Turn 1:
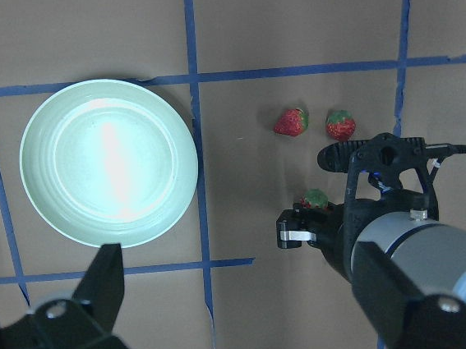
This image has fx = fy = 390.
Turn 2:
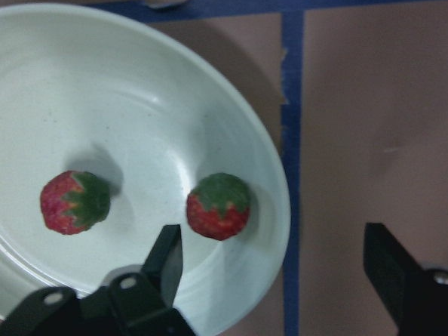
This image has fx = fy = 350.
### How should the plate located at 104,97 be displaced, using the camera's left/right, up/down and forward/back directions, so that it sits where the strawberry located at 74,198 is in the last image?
15 mm to the left, then 46 mm down, then 3 mm forward.

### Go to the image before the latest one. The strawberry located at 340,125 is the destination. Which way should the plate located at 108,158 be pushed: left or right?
Right.

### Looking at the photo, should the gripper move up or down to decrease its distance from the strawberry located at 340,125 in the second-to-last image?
Up.

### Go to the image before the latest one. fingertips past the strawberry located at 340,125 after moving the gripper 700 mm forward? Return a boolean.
True

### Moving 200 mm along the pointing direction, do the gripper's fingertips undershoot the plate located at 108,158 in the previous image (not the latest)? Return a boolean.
True

